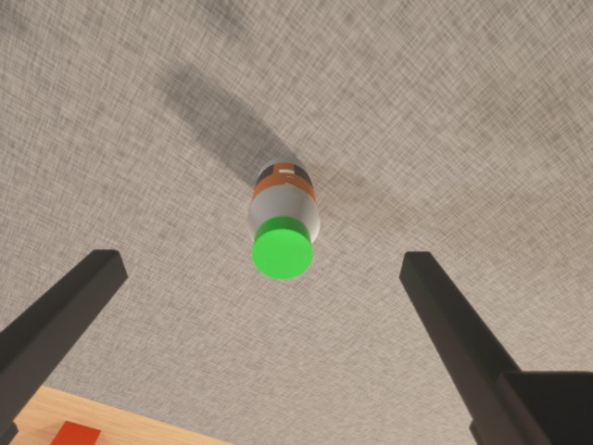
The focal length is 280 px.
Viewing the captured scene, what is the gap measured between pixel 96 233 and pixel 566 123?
38.2 centimetres

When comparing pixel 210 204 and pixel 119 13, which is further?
pixel 210 204

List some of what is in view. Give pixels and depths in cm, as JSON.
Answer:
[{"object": "bottle", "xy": [283, 219], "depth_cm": 13.7}]

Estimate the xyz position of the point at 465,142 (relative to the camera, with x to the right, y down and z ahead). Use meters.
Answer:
(0.128, -0.060, 0.208)

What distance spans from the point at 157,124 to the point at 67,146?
70 mm

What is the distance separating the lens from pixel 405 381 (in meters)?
0.357

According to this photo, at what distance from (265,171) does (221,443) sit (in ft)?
7.635

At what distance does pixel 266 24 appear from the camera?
0.557 feet

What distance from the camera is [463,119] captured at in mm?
200

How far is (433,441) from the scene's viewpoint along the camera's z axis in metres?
0.439

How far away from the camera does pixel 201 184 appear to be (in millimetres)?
219

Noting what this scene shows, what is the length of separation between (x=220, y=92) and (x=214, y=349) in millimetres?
269

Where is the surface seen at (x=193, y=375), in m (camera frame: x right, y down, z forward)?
(-0.127, 0.188, 0.339)

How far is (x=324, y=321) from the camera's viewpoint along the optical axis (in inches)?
11.75

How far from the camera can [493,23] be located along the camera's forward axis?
17.3 centimetres

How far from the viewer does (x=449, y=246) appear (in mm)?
255

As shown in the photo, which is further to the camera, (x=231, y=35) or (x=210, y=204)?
(x=210, y=204)

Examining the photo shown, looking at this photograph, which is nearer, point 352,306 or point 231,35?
point 231,35
